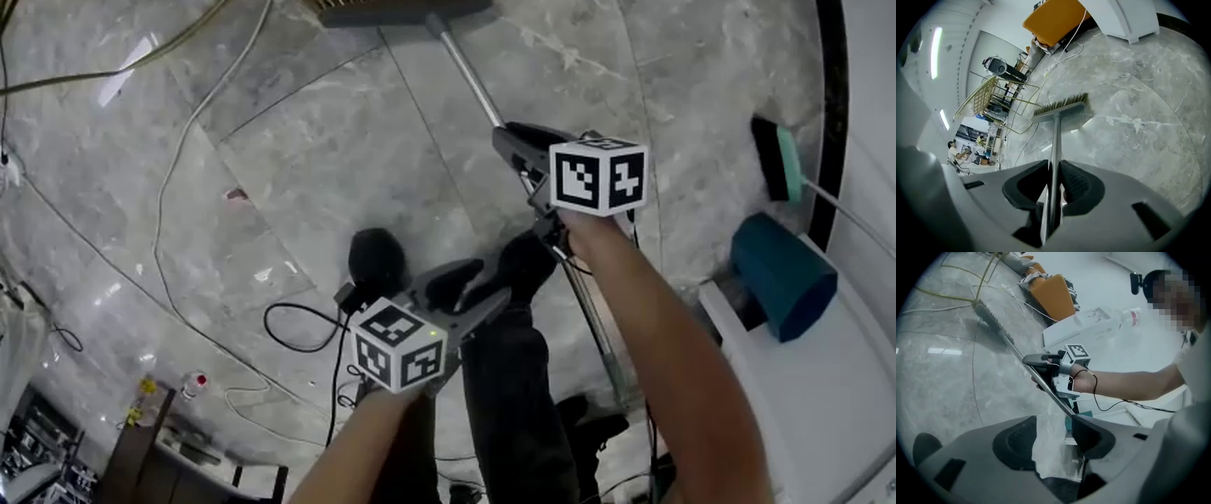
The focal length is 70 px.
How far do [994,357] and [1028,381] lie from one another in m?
0.231

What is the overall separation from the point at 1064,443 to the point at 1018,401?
2.143 feet

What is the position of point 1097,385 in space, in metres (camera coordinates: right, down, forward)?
(0.113, 0.022, 0.178)

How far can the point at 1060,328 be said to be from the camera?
0.718 m

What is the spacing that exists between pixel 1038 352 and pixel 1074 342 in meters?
0.398

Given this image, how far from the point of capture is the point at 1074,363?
18.8 cm

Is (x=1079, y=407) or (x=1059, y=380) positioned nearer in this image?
(x=1059, y=380)

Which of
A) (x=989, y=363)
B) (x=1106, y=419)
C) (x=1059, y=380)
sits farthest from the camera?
(x=1106, y=419)

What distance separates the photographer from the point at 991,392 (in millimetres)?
236

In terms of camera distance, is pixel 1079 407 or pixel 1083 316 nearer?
pixel 1083 316

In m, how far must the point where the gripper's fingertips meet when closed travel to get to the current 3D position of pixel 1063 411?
0.739

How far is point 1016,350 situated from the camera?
215 millimetres

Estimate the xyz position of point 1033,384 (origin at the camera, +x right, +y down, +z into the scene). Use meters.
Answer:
(-0.139, 0.048, 0.481)

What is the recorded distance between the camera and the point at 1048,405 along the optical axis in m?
0.566

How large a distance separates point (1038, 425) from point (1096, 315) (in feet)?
3.597

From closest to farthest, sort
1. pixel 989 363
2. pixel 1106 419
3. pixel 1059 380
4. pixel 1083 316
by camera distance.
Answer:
pixel 1059 380 → pixel 989 363 → pixel 1083 316 → pixel 1106 419

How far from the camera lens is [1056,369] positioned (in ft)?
0.631

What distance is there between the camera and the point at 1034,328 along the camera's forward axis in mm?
732

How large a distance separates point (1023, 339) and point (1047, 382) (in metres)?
0.475

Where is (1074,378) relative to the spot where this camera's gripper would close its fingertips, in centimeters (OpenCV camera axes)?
(4.3, -5.1, 7.6)

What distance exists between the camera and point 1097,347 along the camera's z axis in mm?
908

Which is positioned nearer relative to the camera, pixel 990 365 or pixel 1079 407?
pixel 990 365

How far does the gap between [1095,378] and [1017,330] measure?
1.962 ft

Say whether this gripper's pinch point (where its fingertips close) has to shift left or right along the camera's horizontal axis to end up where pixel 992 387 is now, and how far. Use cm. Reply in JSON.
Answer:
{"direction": "left", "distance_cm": 25.7}

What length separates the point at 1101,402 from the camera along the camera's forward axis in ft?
2.938

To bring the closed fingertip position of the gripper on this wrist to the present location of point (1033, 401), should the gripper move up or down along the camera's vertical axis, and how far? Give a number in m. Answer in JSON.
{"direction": "down", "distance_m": 0.095}

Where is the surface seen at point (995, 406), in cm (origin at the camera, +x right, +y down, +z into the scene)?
(-23.2, 11.4, 23.4)
